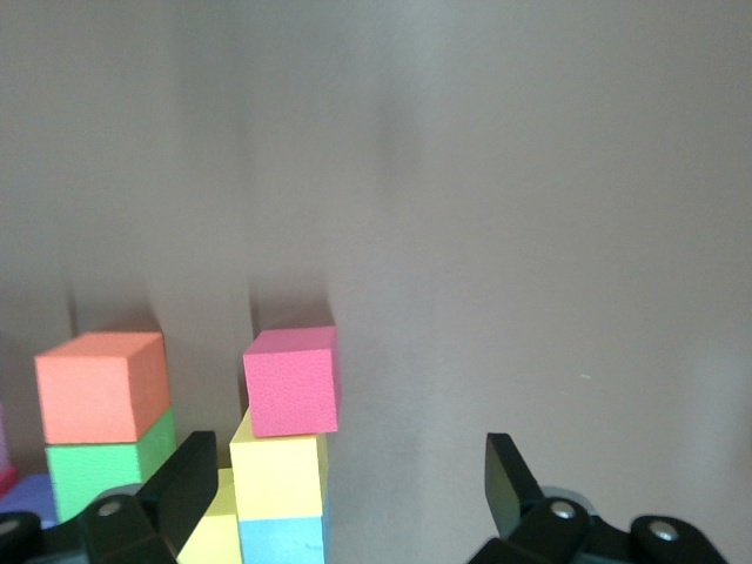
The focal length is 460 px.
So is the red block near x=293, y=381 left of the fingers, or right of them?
Left.
